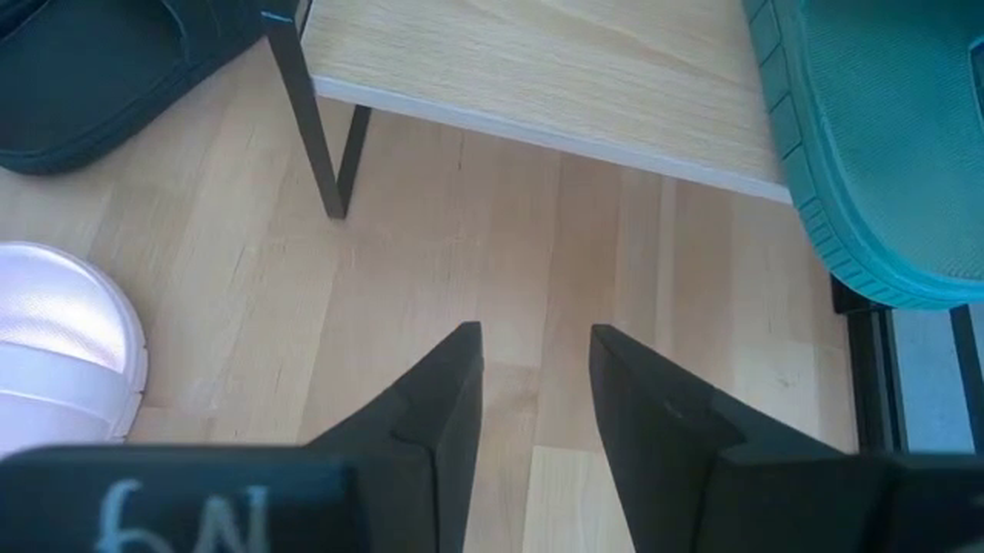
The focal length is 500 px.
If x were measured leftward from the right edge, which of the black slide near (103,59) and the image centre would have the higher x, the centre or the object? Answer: the object
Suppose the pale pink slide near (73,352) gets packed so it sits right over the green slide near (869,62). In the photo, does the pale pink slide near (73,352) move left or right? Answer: right
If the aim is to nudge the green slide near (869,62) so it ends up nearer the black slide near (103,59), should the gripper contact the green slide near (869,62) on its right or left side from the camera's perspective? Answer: right
